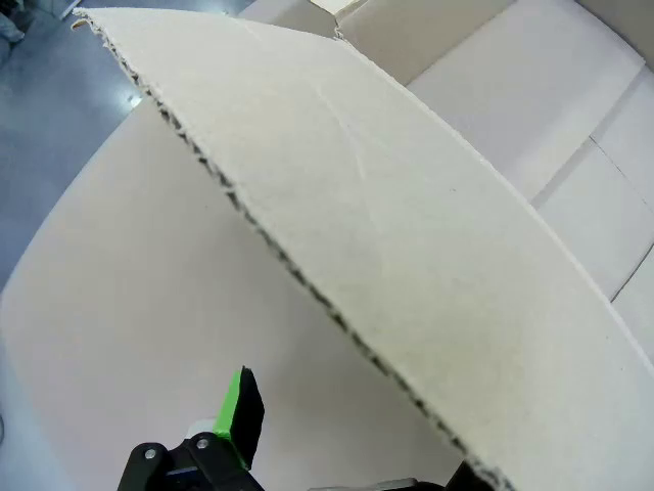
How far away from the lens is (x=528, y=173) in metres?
0.23

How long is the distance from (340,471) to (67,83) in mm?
2358

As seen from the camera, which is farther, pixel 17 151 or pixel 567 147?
pixel 17 151

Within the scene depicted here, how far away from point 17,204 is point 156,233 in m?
2.11

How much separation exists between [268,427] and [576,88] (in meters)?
0.35

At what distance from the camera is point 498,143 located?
23.4cm

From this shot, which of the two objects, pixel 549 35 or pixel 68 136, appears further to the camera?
pixel 68 136

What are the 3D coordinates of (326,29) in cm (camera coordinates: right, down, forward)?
(0.2, -18.7, 27.7)

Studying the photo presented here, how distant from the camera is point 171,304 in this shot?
27.6 cm

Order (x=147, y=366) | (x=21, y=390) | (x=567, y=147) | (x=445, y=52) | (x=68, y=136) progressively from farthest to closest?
(x=68, y=136) > (x=21, y=390) > (x=147, y=366) > (x=445, y=52) > (x=567, y=147)

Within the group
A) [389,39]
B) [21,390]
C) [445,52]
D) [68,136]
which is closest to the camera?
[389,39]

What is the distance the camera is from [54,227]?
0.32m

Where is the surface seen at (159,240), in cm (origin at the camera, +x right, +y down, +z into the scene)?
(-13.5, -0.7, 28.5)

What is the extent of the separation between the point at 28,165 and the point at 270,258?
223.0 centimetres

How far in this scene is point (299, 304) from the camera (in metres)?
0.25

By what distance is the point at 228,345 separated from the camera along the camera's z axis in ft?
0.86

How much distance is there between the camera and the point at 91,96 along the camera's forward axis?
1.56m

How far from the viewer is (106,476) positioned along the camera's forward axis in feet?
0.90

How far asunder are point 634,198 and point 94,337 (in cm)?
47.0

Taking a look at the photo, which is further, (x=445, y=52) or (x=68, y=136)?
(x=68, y=136)

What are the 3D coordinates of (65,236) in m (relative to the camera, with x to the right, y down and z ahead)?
(-0.263, -0.013, 0.314)

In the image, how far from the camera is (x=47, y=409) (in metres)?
0.30

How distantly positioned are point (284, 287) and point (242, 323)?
4.2 centimetres
